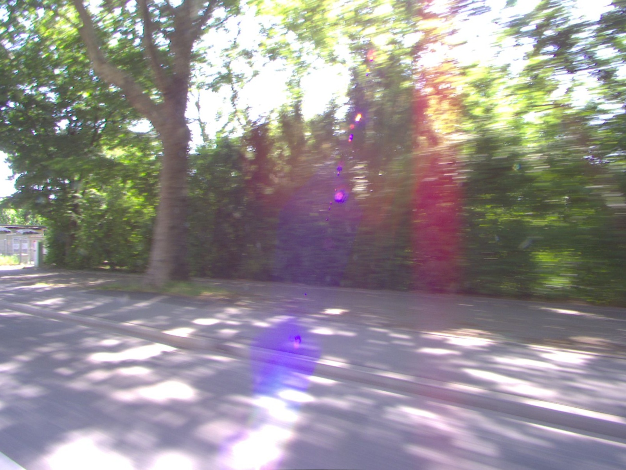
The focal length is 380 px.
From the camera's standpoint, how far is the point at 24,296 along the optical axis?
34.1ft

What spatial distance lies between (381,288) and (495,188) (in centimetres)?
488

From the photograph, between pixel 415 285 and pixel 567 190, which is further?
pixel 415 285

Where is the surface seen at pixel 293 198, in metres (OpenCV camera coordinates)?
(-0.64, -1.14, 12.42)

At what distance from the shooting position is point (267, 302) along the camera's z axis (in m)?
8.77

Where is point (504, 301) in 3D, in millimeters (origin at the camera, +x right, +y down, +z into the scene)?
(4448, 1490, 8877)

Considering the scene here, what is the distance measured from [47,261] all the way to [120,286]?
15.3m

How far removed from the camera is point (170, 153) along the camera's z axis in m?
10.7

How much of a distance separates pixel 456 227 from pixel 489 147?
6.79 feet

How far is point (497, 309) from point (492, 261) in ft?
5.79

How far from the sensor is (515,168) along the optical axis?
881 cm

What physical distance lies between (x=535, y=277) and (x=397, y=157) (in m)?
4.58

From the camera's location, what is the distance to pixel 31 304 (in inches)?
366

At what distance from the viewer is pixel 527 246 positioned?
8.55m

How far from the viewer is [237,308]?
8.02 m

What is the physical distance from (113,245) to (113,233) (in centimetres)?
98

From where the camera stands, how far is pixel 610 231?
7.85 metres

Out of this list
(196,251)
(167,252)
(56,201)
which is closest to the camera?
(167,252)

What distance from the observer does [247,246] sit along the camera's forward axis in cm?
1370

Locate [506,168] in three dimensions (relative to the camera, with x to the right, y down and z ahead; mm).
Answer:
(4442, -1458, 8795)

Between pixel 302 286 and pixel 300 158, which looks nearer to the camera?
pixel 302 286

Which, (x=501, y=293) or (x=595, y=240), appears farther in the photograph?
(x=501, y=293)

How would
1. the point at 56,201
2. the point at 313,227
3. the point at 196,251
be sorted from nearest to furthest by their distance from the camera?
the point at 313,227 < the point at 196,251 < the point at 56,201
